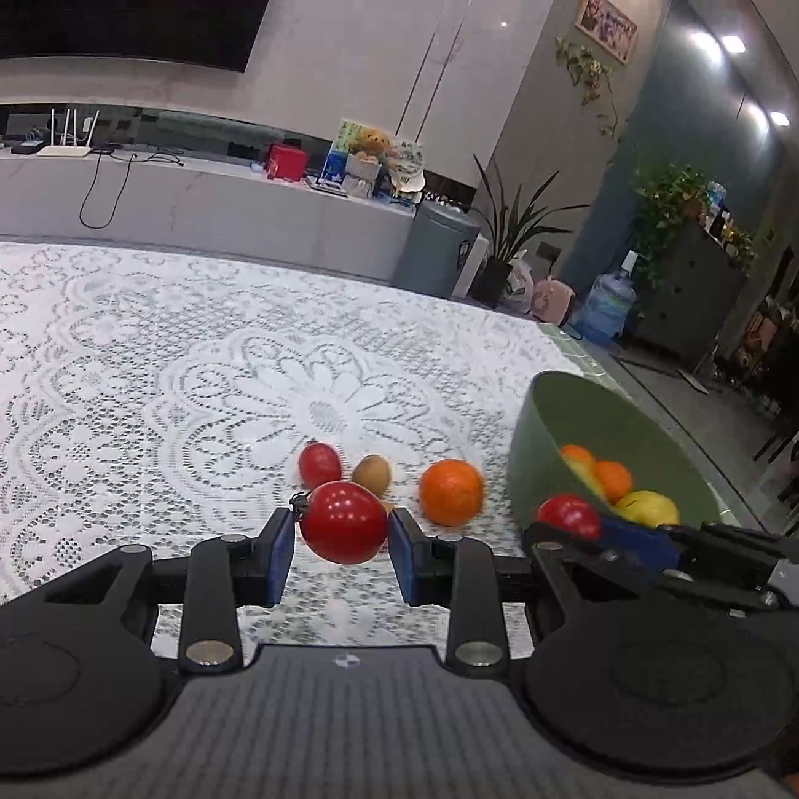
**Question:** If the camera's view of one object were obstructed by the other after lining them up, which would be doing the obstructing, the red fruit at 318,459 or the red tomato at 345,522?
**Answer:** the red tomato

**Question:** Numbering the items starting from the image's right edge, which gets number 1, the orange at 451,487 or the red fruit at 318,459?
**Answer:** the orange

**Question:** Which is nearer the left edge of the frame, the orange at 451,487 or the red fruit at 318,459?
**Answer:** the red fruit

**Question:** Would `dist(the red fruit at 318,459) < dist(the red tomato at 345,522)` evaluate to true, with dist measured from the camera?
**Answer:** no

